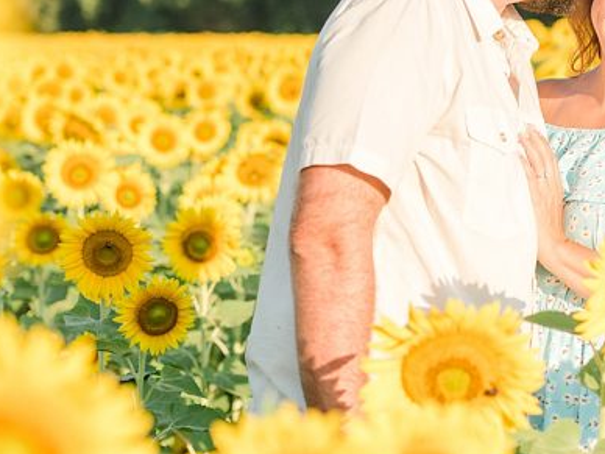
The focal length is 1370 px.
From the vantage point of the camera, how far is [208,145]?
8148mm

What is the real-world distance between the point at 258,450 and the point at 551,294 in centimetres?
178

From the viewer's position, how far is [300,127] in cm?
253

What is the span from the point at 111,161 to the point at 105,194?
0.53 m

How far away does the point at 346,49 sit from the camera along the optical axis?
2484 mm

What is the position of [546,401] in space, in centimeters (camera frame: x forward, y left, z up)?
(292, -51, -37)

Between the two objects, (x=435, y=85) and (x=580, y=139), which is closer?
(x=435, y=85)

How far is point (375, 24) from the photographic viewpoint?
8.20ft

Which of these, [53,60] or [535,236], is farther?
[53,60]

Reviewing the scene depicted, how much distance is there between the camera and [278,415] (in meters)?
1.30

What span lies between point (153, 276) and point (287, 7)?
47.6 m

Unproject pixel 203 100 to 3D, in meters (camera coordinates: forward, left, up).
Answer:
(11.28, 0.82, 1.04)

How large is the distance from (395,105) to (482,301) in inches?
15.0

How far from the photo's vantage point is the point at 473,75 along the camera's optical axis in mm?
2606

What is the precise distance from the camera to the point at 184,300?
394 cm

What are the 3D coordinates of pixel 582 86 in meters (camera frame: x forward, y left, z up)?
(3.64, -0.74, 0.37)

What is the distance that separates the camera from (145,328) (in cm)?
389

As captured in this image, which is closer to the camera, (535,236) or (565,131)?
(535,236)

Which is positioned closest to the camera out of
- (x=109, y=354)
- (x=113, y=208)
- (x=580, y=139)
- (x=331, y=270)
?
(x=331, y=270)

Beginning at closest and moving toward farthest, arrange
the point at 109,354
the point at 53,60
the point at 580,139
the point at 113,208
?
the point at 580,139, the point at 109,354, the point at 113,208, the point at 53,60

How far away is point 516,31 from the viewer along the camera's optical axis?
297 centimetres

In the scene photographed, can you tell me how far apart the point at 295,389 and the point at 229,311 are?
190 cm

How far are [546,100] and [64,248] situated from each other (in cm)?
160
